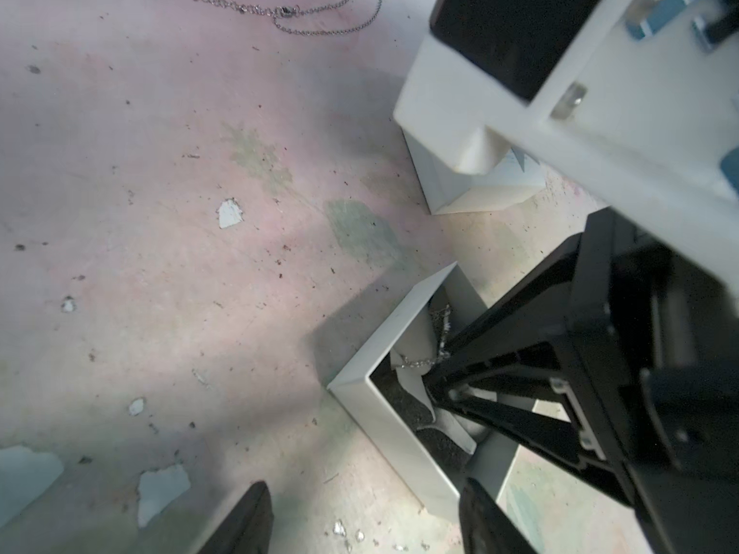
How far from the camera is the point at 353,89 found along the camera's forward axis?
18.8 centimetres

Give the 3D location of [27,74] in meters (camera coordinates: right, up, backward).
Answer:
(-0.111, 0.061, -0.108)

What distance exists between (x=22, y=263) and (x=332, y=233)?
4.00 inches

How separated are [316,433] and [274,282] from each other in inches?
2.22

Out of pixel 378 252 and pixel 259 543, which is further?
pixel 378 252

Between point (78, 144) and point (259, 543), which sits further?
point (78, 144)

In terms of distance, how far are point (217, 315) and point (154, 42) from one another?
0.353ft

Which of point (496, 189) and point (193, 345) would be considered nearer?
point (193, 345)

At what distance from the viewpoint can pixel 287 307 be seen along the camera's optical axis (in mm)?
128

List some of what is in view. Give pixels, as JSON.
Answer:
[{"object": "silver necklace", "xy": [418, 362]}]

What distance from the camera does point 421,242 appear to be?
17.8cm

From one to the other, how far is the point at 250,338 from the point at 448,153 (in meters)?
0.088

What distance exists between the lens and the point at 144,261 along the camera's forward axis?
107mm

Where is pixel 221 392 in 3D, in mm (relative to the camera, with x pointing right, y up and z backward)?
(-50, -37, -106)

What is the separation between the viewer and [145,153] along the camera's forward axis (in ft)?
0.391

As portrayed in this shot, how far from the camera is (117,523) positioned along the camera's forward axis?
0.083 m

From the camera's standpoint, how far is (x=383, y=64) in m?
0.209

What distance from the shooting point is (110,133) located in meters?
0.115
